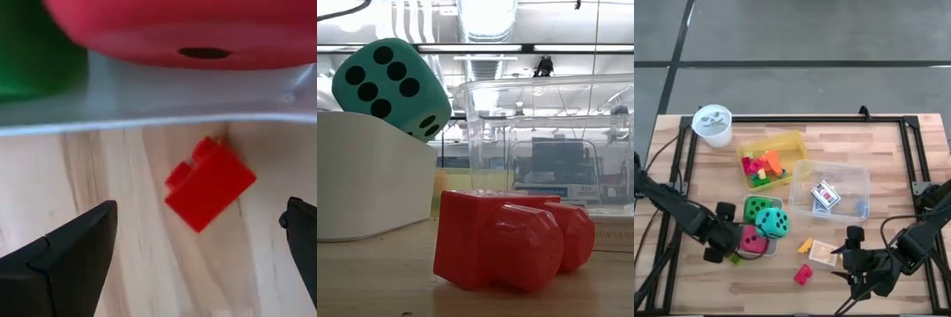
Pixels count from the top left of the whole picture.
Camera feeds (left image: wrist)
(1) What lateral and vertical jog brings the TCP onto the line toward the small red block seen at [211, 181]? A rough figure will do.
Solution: It needs 0 centimetres to the right and 1 centimetre up.
